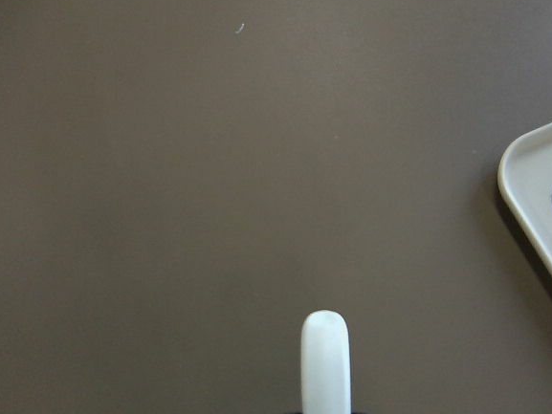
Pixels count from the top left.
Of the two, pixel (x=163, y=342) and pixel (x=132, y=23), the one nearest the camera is pixel (x=163, y=342).
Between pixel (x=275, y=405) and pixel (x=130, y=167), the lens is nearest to pixel (x=275, y=405).
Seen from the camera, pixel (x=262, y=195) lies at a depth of 0.315 metres.
